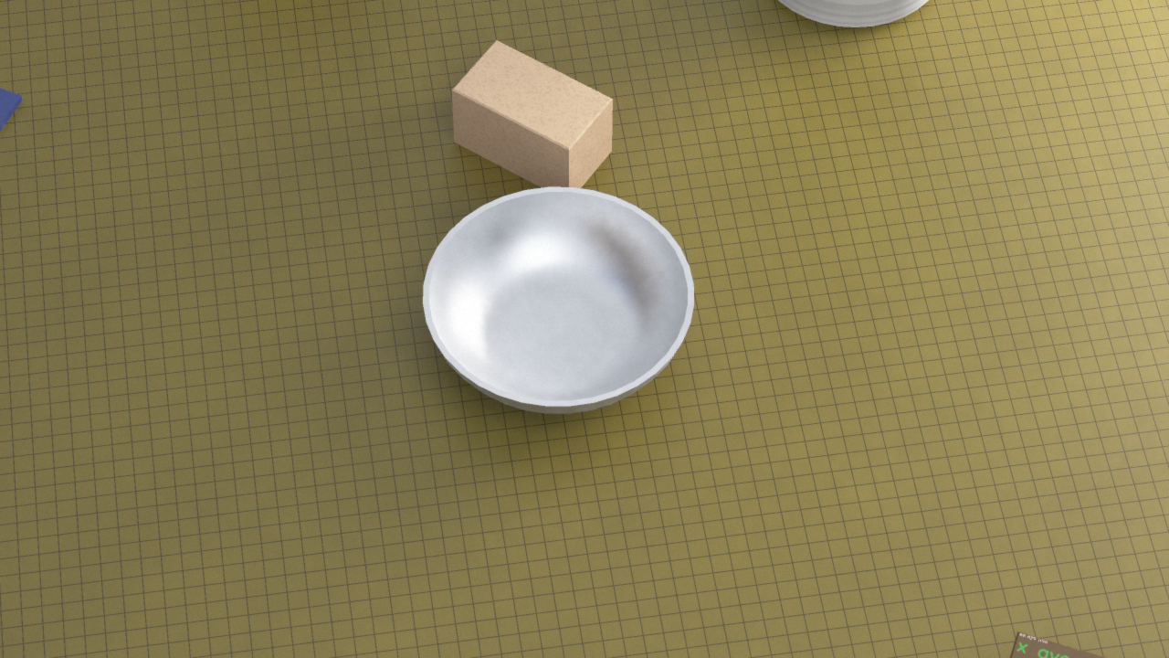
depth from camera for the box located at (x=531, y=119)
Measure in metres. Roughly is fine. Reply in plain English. The box located at (x=531, y=119) is at a depth of 1.5 m.
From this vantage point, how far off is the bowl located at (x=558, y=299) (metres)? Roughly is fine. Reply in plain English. In camera coordinates, the bowl located at (x=558, y=299) has a depth of 1.5 m.
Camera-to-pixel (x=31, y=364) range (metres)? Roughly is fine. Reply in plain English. The scene depth at pixel (x=31, y=364) is 1.4 m.
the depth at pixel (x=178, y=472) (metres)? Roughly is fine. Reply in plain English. From where the picture was taken, pixel (x=178, y=472) is about 1.4 m away.
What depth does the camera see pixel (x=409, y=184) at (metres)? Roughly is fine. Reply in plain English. Measured from the camera, pixel (x=409, y=184) is 1.5 m away.
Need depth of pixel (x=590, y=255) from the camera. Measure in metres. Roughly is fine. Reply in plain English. The range from the camera to pixel (x=590, y=255) is 1.5 m.
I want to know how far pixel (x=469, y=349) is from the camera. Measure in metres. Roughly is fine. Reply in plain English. Seen from the camera, pixel (x=469, y=349) lies at a depth of 1.4 m.
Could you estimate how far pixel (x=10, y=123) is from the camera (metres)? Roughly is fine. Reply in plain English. The range from the camera to pixel (x=10, y=123) is 1.5 m.
